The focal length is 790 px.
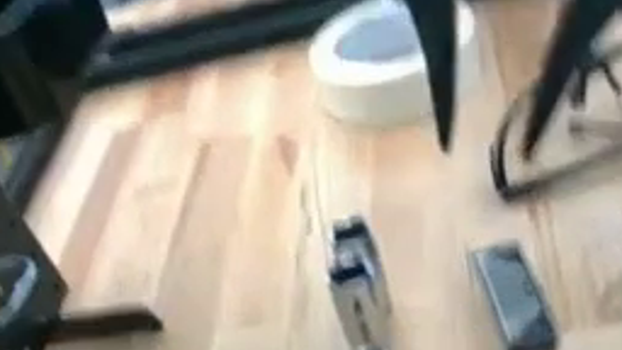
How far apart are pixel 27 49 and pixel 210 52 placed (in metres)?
0.46

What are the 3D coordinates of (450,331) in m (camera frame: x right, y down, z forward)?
(0.069, 0.079, 0.397)

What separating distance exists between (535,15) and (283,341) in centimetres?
33.6

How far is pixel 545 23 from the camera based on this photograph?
60.4 centimetres

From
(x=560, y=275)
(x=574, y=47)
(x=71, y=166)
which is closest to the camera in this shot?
(x=574, y=47)

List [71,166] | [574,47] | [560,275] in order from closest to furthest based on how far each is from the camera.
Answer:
[574,47], [560,275], [71,166]

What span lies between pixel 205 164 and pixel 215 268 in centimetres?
12.0

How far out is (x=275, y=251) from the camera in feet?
1.58

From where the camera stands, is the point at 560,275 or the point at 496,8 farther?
the point at 496,8

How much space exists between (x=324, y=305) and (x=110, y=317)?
0.420 ft

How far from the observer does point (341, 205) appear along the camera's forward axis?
50.1 cm

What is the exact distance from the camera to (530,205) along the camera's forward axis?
1.494 feet

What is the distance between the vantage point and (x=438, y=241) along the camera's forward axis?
451 mm

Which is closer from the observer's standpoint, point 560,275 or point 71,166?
point 560,275

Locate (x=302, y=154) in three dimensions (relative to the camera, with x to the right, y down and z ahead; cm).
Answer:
(-0.7, -1.3, 55.8)

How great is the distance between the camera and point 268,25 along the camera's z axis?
2.315 ft

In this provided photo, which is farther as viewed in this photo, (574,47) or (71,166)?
(71,166)

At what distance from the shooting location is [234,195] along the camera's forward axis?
54.2cm

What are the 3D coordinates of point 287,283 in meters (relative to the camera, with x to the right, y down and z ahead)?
(-0.014, 0.064, 0.457)

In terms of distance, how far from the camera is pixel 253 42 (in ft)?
2.31

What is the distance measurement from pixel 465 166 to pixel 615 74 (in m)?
0.12

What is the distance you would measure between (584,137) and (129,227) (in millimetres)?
298

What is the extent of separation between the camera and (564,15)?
1.093 ft
